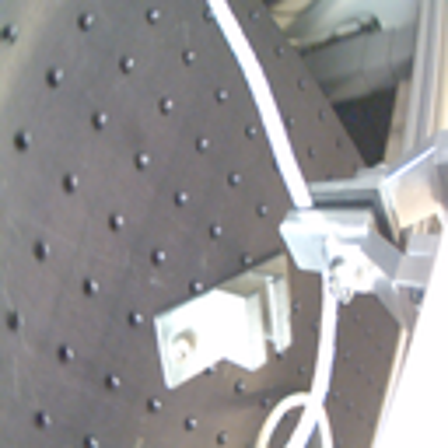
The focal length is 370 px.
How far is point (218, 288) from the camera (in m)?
0.189
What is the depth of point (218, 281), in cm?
19.3
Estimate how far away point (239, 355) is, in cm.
18.0
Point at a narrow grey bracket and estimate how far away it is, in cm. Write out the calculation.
Position in the image: (232, 320)
Edges: (164, 363), (289, 300)
Size in pixels = √((289 − 164)² + (363 − 300)²) = 140 px
Real size ≈ 6.7 cm
Depth = focal length × real size ÷ size in pixels = 370 × 6.7 ÷ 140 = 17.7 cm
